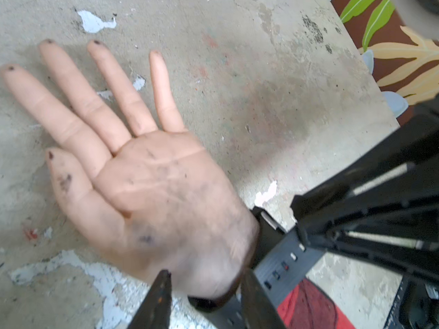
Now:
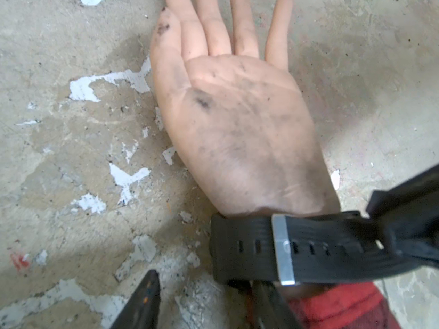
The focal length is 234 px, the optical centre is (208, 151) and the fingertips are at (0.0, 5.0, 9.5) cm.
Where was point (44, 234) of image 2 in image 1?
[50, 214]
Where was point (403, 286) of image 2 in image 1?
[316, 269]
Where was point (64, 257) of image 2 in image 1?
[65, 233]
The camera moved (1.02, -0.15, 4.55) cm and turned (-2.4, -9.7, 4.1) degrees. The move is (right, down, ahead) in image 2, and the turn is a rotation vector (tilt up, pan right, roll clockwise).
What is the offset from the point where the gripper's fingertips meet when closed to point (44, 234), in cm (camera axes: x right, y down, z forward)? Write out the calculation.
Match in image 1: (50, 214)
Lens distortion: small
Without the rotation = (50, 214) rotated by (2.4, 9.7, -4.1) degrees = (107, 207)
Shift in x = 107 - 44 = 63 px
Pixels from centre = 107 - 208 = -101 px
Depth = (focal length * move right - pixels from centre * move ahead) / shift = (234 * 1.02 - (-101) * 4.55) / 63 = (238.68 - (-459.55)) / 63 = 698.23 / 63 = 11.1 cm
Right of the camera ≈ -7.8 cm
Down from the camera ≈ 3.7 cm
From the fingertips = (right, down, depth) - fingertips = (-7.8, 3.7, 11.1) - (0.0, 5.0, 9.5) = (-7.8, -1.3, 1.6) cm
If I closed now, would that point be between the fingertips? no
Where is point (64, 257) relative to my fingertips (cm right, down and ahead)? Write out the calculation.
Match in image 1: (65, 233)
Lens distortion: small
Without the rotation = (65, 233) rotated by (2.4, 9.7, -4.1) degrees = (121, 224)
Shift in x = 121 - 64 = 57 px
Pixels from centre = 121 - 208 = -87 px
Depth = (focal length * move right - pixels from centre * move ahead) / shift = (234 * 1.02 - (-87) * 4.55) / 57 = (238.68 - (-395.85)) / 57 = 634.53 / 57 = 11.1 cm
Right of the camera ≈ -6.9 cm
Down from the camera ≈ 4.7 cm
From the fingertips = (right, down, depth) - fingertips = (-6.9, 4.7, 11.1) - (0.0, 5.0, 9.5) = (-6.9, -0.3, 1.6) cm
If I closed now, would that point be between the fingertips? no
